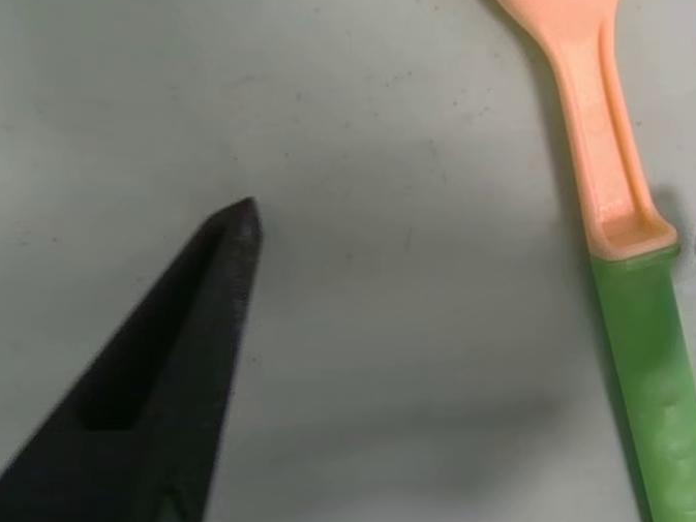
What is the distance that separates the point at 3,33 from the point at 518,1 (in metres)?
0.094

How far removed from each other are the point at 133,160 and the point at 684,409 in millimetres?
118

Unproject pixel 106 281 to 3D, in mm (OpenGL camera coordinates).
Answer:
(-46, -4, -134)

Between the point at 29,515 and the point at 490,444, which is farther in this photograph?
the point at 490,444

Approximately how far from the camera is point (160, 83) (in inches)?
5.06

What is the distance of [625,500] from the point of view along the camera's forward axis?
0.448 feet

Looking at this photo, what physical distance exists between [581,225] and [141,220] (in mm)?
86

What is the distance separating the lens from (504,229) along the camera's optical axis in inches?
5.11

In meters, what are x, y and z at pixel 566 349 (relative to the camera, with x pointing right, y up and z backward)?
(0.045, -0.018, -0.133)

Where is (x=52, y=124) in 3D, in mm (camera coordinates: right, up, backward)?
(-54, 26, -130)

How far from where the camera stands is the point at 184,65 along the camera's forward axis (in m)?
0.128

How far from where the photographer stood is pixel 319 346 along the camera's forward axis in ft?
0.441

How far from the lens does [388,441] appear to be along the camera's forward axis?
13.7cm

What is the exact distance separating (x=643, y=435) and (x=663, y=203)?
47mm

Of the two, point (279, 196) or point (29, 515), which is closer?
point (29, 515)

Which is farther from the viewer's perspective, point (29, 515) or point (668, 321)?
point (668, 321)

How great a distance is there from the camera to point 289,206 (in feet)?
0.429

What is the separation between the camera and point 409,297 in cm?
13.2

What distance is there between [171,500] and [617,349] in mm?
89

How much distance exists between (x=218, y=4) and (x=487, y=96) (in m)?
0.053

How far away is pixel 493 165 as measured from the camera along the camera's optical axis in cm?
12.8
